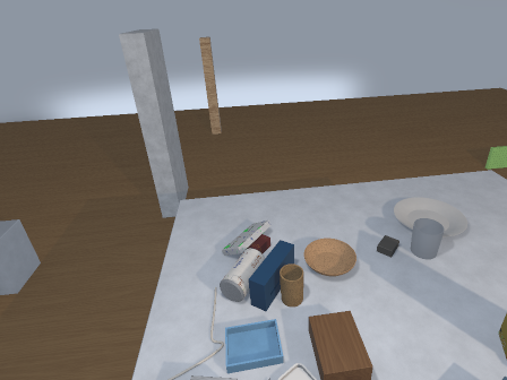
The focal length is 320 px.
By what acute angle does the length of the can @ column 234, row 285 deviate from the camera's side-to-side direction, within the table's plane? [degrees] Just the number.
62
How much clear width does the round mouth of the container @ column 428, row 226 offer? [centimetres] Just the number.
6.8
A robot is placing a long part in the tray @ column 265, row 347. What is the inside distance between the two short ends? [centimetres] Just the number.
10.1
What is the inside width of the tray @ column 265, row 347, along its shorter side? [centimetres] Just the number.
7.5
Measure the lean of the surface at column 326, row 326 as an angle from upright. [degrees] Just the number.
90
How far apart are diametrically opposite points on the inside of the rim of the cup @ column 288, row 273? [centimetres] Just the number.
4.7
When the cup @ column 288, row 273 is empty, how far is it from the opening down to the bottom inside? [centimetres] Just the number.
7.9
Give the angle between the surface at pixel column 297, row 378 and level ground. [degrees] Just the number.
1
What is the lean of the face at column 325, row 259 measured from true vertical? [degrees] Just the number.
90
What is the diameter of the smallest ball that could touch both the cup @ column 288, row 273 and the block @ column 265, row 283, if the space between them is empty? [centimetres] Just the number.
0.9
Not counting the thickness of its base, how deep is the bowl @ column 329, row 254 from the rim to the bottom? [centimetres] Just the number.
2.8
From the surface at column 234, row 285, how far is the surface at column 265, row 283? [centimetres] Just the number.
7.5
